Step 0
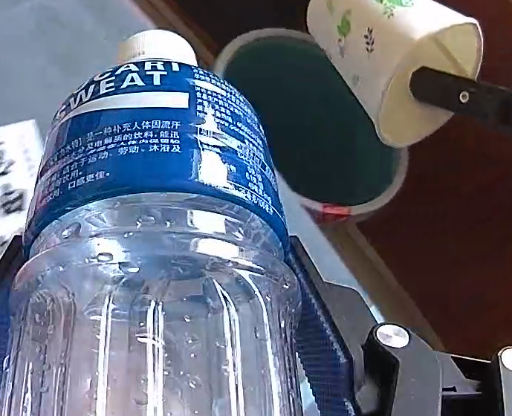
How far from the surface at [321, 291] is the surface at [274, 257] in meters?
0.014m
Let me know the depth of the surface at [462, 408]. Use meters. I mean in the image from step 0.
0.082m
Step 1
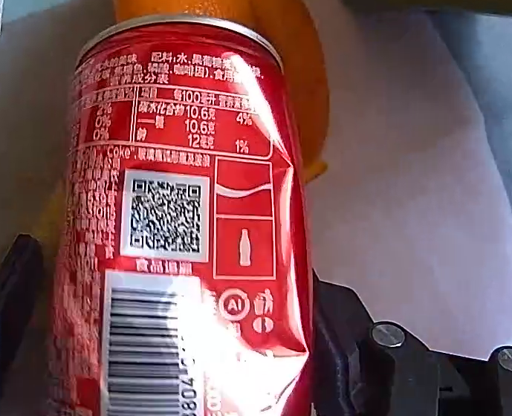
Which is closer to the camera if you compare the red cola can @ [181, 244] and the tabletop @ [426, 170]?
The red cola can
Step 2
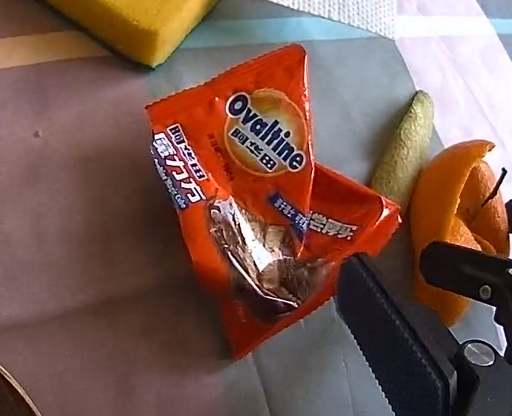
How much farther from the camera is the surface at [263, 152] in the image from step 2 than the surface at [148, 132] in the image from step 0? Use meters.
0.060m
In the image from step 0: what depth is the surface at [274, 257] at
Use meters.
0.103m
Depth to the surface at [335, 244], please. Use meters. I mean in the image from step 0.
0.895m
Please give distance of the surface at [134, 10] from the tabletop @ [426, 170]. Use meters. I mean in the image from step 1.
0.124m
